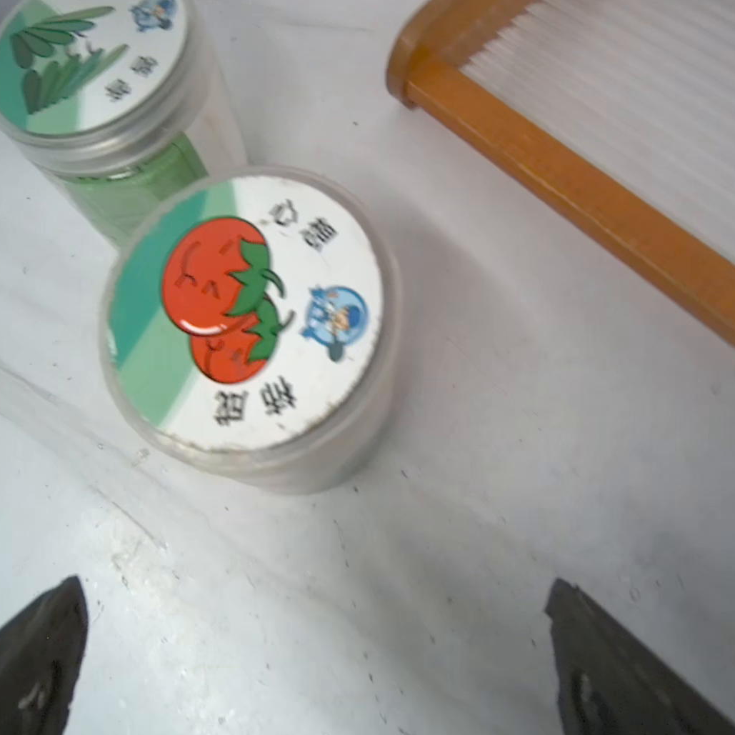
In which lateral direction, left or right, does the container seen at [253, 311] sit relative to the gripper?
Left

How deep is the container seen at [253, 311] relative to the fingertips, in the gripper's pointing direction? Answer in cm. Round it. Say it as you would aloud.
Five centimetres

